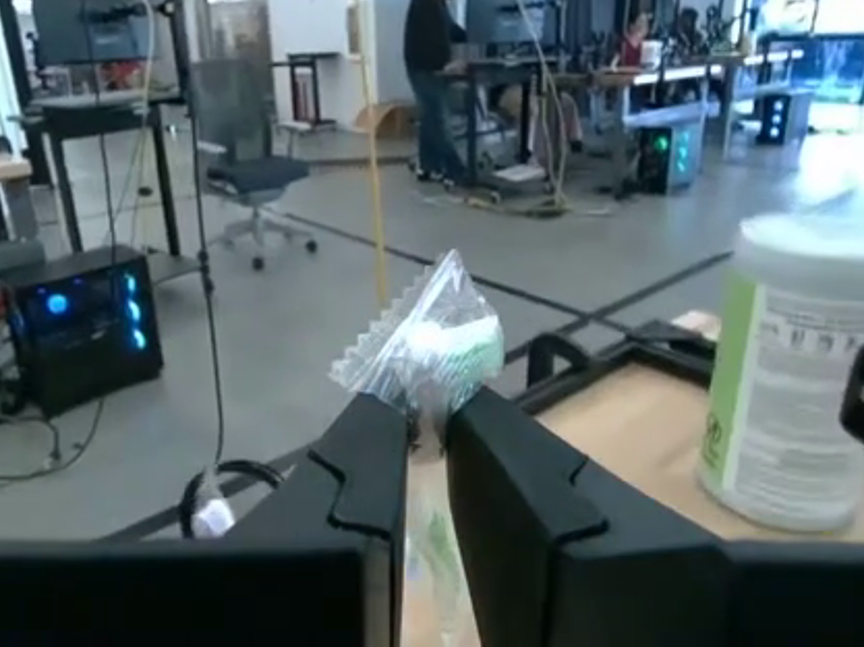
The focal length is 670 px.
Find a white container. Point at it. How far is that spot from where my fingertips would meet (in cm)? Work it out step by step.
Where the fingertips would meet: pixel (424, 398), depth ≈ 11.0 cm
White container: pixel (819, 291), depth ≈ 42.0 cm
Ahead = object depth − fingertip depth = 42.0 − 11.0 = 31.0 cm
Right of the fingertips ≈ 27.9 cm
Down from the fingertips ≈ -1.2 cm
Distance = √(ahead² + right² + down²) = √(31.0² + 27.9² + (-1.2)²) = 41.7 cm
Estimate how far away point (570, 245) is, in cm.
371.7
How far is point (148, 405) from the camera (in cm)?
235.9
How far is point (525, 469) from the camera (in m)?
0.07
